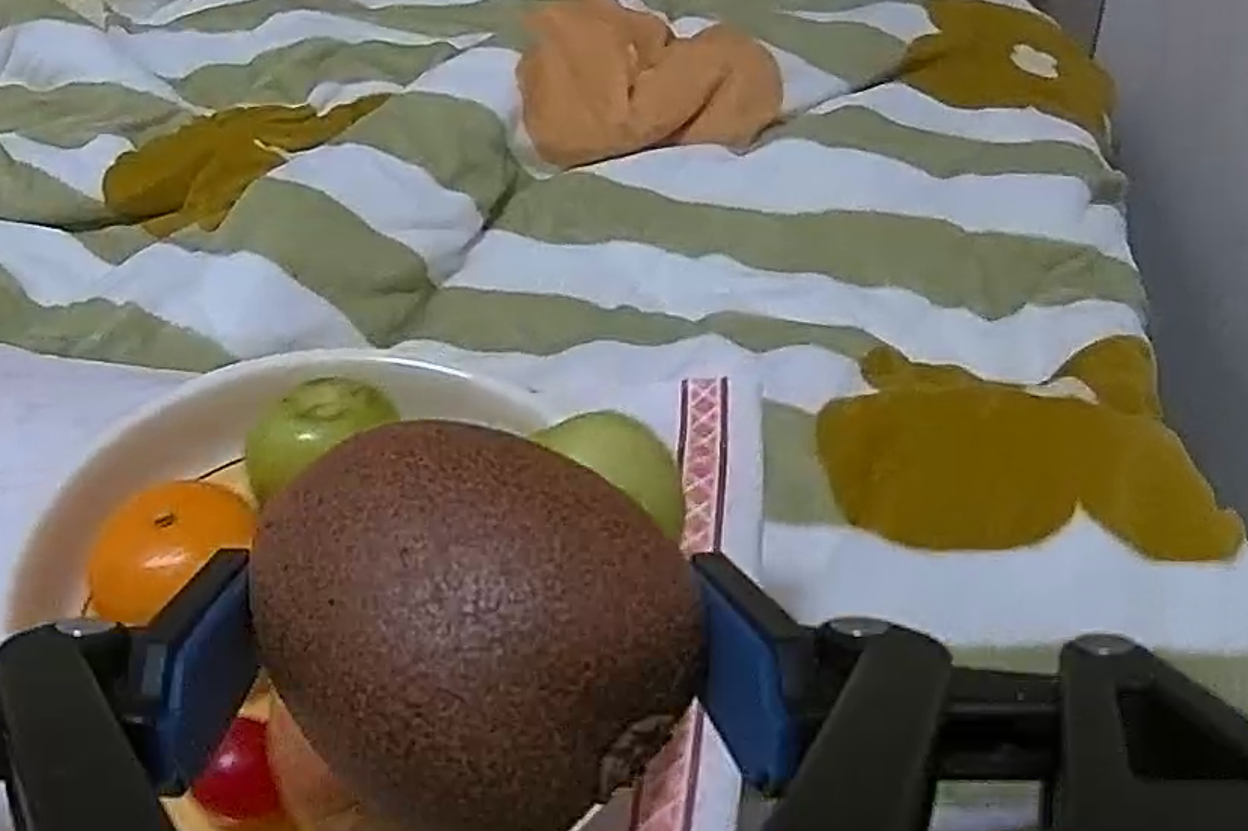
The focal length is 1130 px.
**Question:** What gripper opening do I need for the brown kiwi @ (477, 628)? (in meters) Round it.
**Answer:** 0.05

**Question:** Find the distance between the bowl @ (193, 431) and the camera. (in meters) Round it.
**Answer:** 0.38

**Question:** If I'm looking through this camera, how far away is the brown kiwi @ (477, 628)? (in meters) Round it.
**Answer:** 0.11

